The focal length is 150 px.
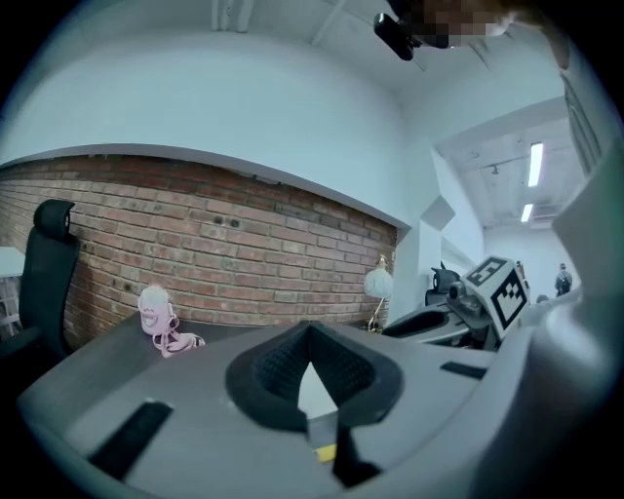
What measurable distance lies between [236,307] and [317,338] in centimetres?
61.4

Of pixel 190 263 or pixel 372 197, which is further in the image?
pixel 372 197

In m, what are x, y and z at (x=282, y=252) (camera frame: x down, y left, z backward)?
(0.018, 0.135, -0.671)

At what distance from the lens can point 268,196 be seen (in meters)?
0.65

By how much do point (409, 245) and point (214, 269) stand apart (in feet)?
3.87

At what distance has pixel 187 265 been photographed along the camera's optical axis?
496 millimetres

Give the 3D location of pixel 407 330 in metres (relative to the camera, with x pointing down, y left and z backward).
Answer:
(0.124, -0.144, -0.182)

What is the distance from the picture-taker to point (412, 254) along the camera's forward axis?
90.6 cm

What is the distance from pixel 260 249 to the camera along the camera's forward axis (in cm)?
63.0

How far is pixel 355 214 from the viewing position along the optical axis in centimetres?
86.8

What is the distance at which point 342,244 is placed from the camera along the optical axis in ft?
2.69

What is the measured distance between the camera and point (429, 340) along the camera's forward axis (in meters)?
0.12

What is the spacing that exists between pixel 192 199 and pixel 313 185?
53.4 centimetres

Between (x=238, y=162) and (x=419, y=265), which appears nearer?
(x=238, y=162)

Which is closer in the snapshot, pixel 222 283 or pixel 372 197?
pixel 222 283

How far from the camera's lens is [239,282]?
584 mm

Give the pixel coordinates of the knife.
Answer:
(325, 454)

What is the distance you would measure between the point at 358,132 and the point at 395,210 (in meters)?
0.55
